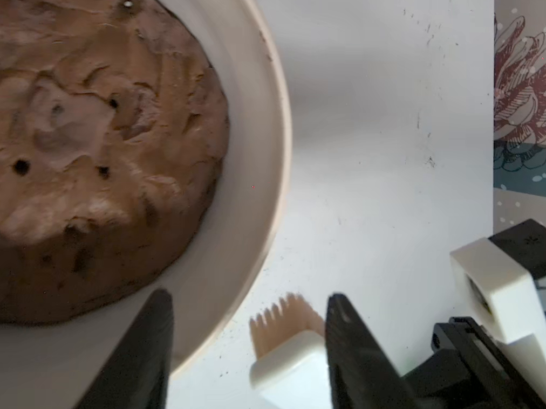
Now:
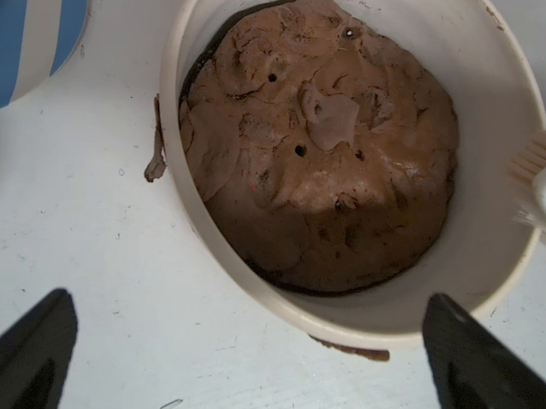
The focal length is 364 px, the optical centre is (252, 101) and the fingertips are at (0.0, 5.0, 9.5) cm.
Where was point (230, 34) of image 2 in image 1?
out of view
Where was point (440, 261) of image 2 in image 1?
[178, 279]
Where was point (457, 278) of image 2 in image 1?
[189, 302]
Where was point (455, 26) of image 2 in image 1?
[234, 36]
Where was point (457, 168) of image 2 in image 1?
[219, 178]
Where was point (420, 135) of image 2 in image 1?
[185, 145]
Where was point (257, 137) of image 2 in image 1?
out of view
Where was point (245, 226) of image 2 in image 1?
out of view
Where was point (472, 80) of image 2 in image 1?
[244, 95]
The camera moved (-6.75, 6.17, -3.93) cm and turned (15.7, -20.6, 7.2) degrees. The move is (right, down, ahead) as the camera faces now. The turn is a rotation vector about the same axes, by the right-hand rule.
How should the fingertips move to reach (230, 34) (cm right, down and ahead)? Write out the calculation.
In image 1: out of view, so can't triangulate
Estimated depth ≈ 24.3 cm
Right of the camera ≈ -1.5 cm
Down from the camera ≈ -4.2 cm
Offset = (right, down, depth) − fingertips = (-1.5, -4.2, 24.3) − (0.0, 5.0, 9.5) = (-1.5, -9.2, 14.8) cm
Between the fingers? no
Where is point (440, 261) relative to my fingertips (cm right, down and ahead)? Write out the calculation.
In image 1: (178, 279)
Lens distortion: small
Without the rotation = (178, 279) rotated by (-15.7, 20.6, -7.2) degrees = (345, 428)
Disparity in y = 428 − 261 = 167 px
Pixels from centre = 428 − 101 = 327 px
Depth = (focal length × move down − pixels from centre × move ahead) ÷ disparity = (364 × 6.17 − 327 × (-3.93)) ÷ 167 = (2245.88 − (-1285.11)) ÷ 167 = 3530.99 ÷ 167 = 21.1 cm
Right of the camera ≈ 10.9 cm
Down from the camera ≈ 8.7 cm
Offset = (right, down, depth) − fingertips = (10.9, 8.7, 21.1) − (0.0, 5.0, 9.5) = (10.9, 3.7, 11.6) cm
Between the fingers? no
